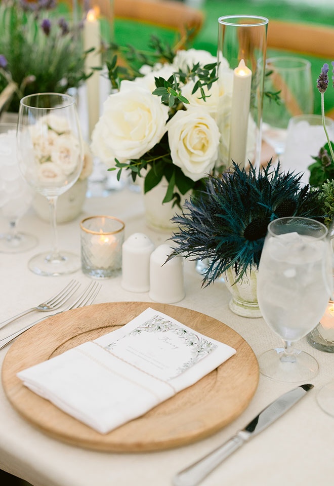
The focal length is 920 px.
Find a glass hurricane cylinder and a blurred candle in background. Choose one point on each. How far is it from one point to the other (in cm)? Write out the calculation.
Glass hurricane cylinder: pixel (241, 86), depth ≈ 123.3 cm
Blurred candle in background: pixel (240, 114), depth ≈ 124.5 cm
Gap in the image plane ≈ 3.5 cm
Depth gap = 124.5 − 123.3 = 1.2 cm
Total distance = √(gap in the image plane² + depth gap²) = √(3.5² + 1.2²) = 3.7 cm
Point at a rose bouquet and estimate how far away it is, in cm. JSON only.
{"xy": [168, 121], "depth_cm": 123.3}
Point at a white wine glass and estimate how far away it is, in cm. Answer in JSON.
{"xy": [50, 164], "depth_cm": 122.5}
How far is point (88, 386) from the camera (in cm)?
96.9
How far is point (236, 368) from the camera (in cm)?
101.7
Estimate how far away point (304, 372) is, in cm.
104.3
